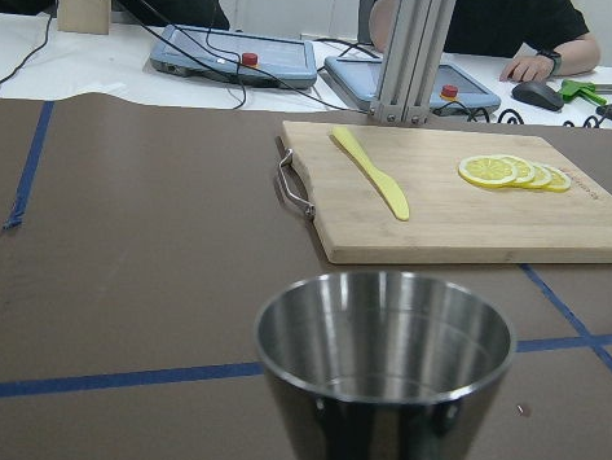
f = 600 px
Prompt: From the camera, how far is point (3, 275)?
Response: about 0.407 m

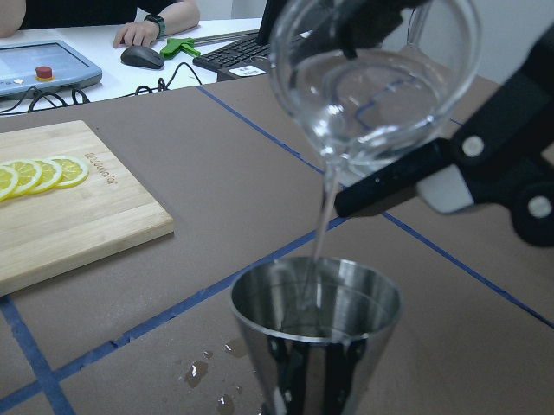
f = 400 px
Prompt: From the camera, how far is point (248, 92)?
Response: about 0.745 m

